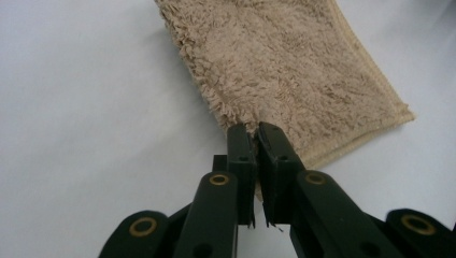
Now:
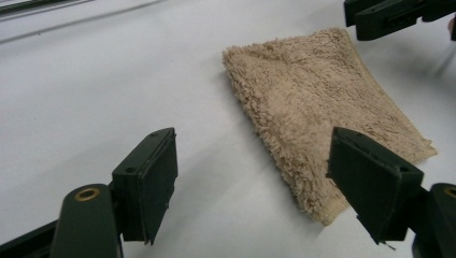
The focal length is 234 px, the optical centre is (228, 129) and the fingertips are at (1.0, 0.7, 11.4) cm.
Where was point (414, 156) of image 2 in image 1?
[380, 122]
